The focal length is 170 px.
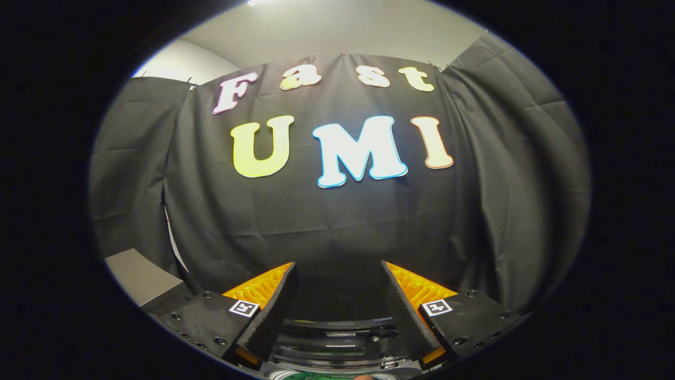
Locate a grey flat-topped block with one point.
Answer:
(140, 274)

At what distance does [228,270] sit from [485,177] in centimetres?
129.9

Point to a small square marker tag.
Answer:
(243, 309)

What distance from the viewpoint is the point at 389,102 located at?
69.5cm

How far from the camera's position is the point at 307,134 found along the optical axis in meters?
0.70

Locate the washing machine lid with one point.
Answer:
(337, 342)

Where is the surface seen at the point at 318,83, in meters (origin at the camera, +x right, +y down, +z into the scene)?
(-0.124, -0.686, 0.718)

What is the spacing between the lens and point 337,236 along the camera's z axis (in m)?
0.65

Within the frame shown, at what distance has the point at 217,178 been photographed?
65.8cm

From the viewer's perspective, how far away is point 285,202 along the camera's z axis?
0.68 m

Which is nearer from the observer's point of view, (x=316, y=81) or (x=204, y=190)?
(x=204, y=190)

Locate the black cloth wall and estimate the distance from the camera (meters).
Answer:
(337,221), 0.658 meters

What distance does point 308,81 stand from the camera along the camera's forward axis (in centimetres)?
71.7

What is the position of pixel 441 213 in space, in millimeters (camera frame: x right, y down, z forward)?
(435, 82, 667)

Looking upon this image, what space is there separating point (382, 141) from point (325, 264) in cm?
61.7

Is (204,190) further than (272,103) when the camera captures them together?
No

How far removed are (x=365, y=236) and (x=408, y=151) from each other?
0.44 m

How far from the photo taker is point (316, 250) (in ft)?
2.15

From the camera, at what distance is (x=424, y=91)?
0.72m

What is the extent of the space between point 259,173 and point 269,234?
0.30 metres
